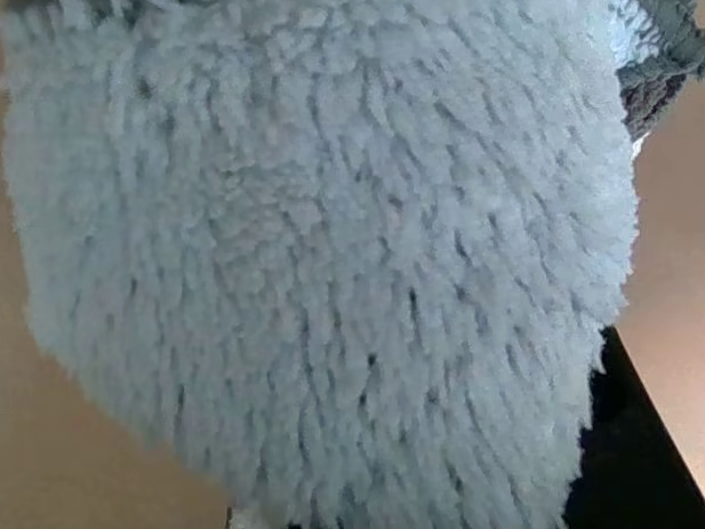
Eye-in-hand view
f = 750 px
How distant is pixel column 703, row 365 from pixel column 704, row 401 (millimeters)? -> 42 mm
When you look at this picture and think about how far things are from the camera, which would you say is nearer, pixel column 40, row 375 or pixel column 115, row 482? -> Pixel column 40, row 375
Pixel column 696, row 138 to pixel column 40, row 375, how far (millimeters)? -> 285 mm
How much distance separates the camera from pixel column 704, row 401 (millimeters)? -> 470 mm
What depth would a depth sensor at the camera report for pixel column 703, row 365 (millimeters)? -> 442 mm
For this image, determine the depth of pixel column 678, row 330. Give it in millimeters. -> 409 mm
